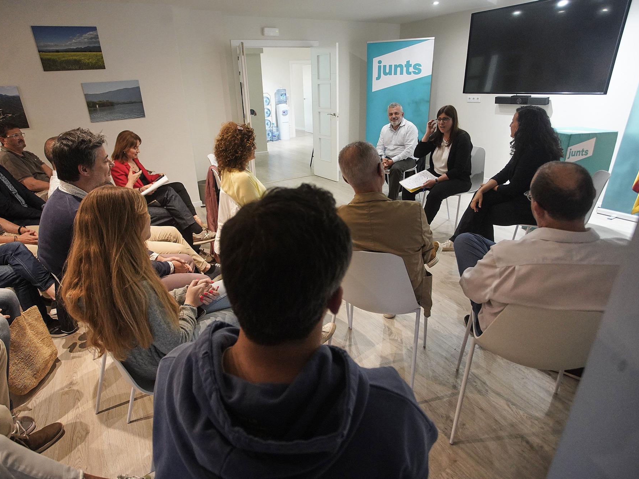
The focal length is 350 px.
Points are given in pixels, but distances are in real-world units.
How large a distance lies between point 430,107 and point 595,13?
2.70 metres

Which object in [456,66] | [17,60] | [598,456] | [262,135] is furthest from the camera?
[262,135]

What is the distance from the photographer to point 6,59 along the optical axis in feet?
11.3

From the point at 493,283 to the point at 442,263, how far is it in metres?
1.90

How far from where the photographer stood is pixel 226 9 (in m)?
4.49

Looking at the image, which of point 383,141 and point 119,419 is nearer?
point 119,419

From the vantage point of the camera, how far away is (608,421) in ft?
2.14

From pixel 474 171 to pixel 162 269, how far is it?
345 cm

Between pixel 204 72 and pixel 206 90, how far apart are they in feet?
0.77

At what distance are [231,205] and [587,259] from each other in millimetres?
2088

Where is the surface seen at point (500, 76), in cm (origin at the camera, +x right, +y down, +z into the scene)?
(254, -230, 500)

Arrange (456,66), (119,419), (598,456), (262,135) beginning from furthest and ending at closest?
(262,135) > (456,66) > (119,419) > (598,456)

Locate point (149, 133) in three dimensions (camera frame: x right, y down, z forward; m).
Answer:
(-2.25, -1.41, 4.49)

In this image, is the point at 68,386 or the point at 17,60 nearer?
the point at 68,386

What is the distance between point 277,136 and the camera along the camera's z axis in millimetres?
11082

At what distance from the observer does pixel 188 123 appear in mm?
4743

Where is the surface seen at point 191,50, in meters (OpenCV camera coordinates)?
(-1.75, -2.58, 4.65)

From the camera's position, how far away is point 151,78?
14.1 ft

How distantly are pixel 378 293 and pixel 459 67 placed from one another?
5409mm

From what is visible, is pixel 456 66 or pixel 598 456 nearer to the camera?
pixel 598 456

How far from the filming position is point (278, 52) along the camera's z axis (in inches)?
409

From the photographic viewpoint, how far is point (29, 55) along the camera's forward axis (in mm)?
3541

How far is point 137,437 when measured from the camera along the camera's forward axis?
1.68m
